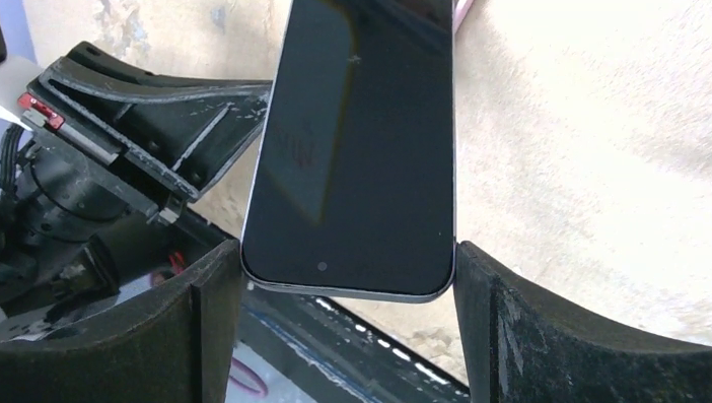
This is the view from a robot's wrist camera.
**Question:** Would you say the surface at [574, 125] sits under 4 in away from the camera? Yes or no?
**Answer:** no

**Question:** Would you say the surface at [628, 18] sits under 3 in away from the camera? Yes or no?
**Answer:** no

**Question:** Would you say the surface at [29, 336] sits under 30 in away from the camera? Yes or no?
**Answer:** yes

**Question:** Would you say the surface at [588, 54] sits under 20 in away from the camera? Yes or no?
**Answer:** yes

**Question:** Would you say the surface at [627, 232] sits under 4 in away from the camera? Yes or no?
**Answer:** no

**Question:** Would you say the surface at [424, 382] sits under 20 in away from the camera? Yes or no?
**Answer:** yes

